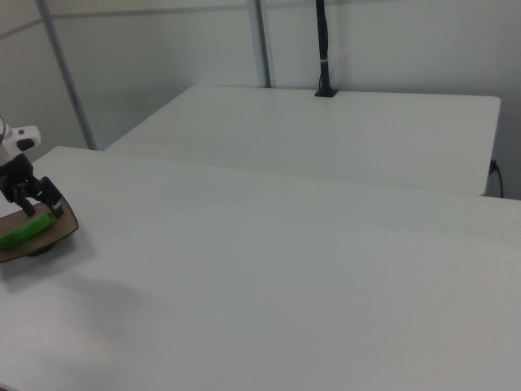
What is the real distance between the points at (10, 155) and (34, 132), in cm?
6.8
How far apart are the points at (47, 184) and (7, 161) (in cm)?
9.0
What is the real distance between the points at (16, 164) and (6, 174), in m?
0.030
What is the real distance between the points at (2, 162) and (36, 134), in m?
0.086
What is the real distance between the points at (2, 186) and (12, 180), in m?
0.091
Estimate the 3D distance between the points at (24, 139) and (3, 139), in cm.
3.9
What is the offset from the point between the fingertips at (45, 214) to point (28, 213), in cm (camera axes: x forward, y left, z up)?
0.9, 4.4, 0.3
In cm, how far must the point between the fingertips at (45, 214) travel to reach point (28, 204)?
5.0
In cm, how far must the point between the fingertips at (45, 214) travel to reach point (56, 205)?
6.1
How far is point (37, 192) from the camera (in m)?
1.096
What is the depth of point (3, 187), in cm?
111.4
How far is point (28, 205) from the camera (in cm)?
115.7
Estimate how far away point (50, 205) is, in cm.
109.4
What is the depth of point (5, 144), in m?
1.002
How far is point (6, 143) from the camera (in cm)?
100.2
